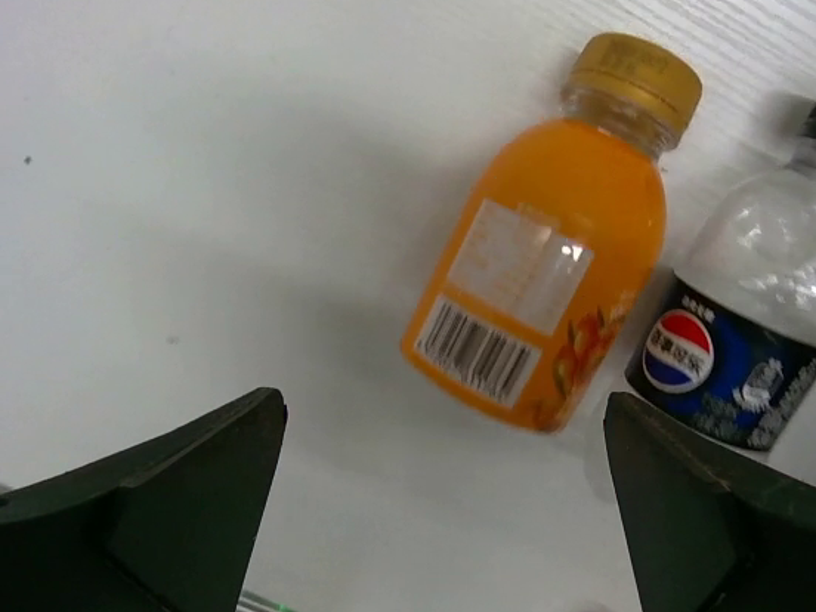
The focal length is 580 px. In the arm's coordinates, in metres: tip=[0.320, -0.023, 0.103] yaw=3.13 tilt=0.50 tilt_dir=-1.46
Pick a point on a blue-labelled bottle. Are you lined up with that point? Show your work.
Blue-labelled bottle: at (787, 266)
Going straight down, the gripper lands at: (449, 363)
Offset right in the picture ≈ 0.099 m
Offset up in the picture ≈ 0.027 m
Picture right, in the arm's axes = (cos(yaw), sin(yaw)) = (cos(3.13), sin(3.13)) = (-1.000, 0.012)
Picture up, in the arm's axes = (-sin(yaw), cos(yaw)) = (-0.012, -1.000)
Move = offset right * picture right + offset up * picture up = 0.099 * (-1.000, 0.012) + 0.027 * (-0.012, -1.000) = (-0.099, -0.026) m
Target = tip + move = (0.320, -0.023) + (-0.099, -0.026) = (0.221, -0.049) m
Distance to move = sqrt((-0.099)^2 + (-0.026)^2) = 0.102 m
Lined up (within 0.02 m)? 0.102 >= 0.02, so no
